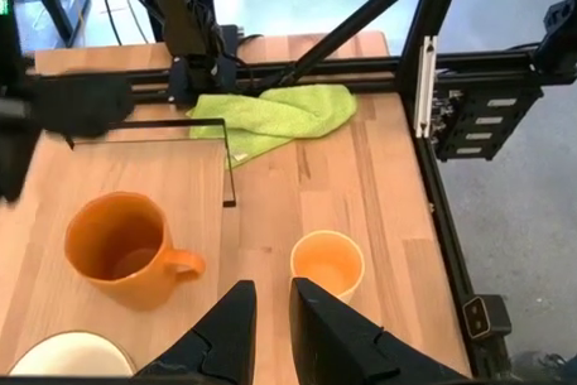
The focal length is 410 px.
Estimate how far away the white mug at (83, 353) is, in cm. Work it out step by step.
Physical span ≈ 6.7 cm
Edges: (25, 353), (124, 353)
Span in the image = 124 − 25 = 99 px
Distance = focal length × physical span ÷ span in the image = 410 × 6.7 ÷ 99 = 27.7 cm
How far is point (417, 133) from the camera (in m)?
0.680
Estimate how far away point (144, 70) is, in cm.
80.6
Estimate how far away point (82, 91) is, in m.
0.240
